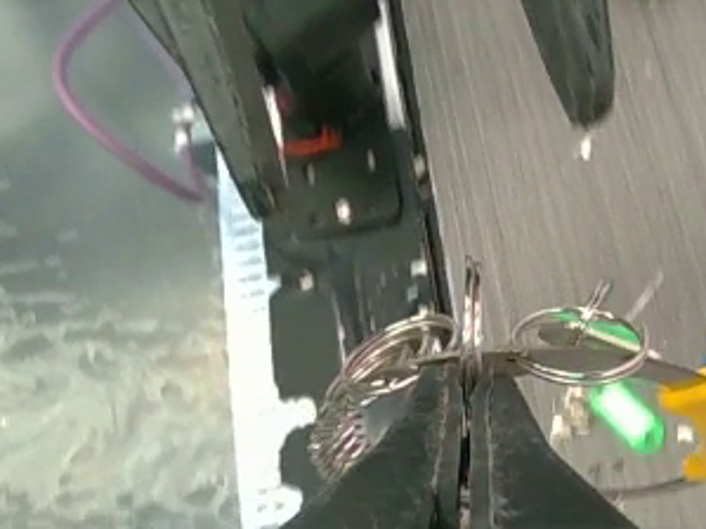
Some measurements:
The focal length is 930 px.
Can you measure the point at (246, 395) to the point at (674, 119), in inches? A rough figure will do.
I'd say 12 in.

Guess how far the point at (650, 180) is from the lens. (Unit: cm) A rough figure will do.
Roughly 55 cm.

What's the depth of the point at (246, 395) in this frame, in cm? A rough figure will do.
Maybe 56 cm.

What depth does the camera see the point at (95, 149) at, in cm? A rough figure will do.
That's 66 cm.

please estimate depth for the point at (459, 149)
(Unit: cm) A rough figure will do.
The depth is 59 cm.

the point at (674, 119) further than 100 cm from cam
no

